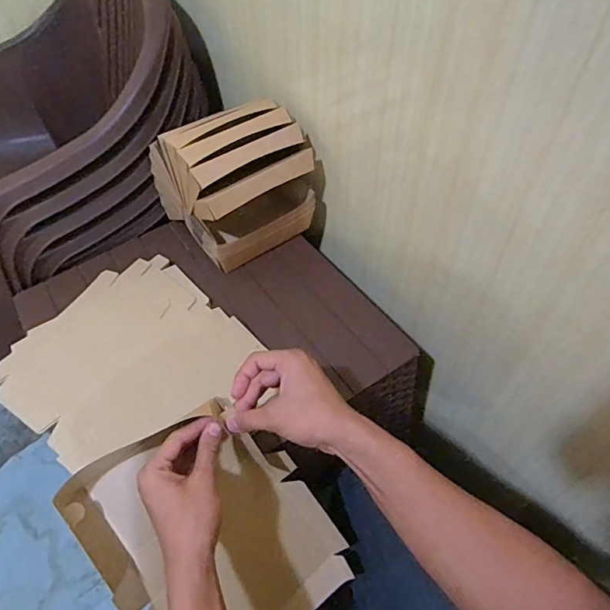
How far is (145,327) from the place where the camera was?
0.674 metres

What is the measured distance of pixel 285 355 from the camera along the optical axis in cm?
49.1

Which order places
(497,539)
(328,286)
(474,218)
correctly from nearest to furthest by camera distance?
(497,539)
(474,218)
(328,286)

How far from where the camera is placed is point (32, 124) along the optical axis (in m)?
1.064

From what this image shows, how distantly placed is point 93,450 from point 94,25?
2.826 ft

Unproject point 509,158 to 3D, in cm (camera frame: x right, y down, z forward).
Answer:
(19.0, -14.0, 47.5)

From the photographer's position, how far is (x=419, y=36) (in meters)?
0.493

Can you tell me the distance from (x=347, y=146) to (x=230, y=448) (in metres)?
0.429

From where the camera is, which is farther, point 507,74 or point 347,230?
point 347,230

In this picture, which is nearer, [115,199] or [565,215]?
[565,215]

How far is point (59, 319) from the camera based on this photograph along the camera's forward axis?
688 millimetres

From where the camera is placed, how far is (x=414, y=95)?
0.536 metres

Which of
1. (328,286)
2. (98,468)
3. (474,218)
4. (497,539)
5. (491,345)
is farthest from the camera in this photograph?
(328,286)

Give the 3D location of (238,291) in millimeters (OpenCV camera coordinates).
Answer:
(-105, -22, 727)

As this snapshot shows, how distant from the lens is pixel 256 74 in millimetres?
767

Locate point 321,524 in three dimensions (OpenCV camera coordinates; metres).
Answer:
(0.015, 0.257, 0.581)

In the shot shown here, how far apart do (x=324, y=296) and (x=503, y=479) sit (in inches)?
15.43

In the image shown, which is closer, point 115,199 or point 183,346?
point 183,346

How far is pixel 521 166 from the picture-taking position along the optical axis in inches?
18.45

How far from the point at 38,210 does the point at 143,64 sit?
0.281m

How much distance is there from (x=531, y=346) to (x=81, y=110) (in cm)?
102.4

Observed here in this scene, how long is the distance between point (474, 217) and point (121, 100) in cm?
53.8

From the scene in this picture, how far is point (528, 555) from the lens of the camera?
41.9 centimetres
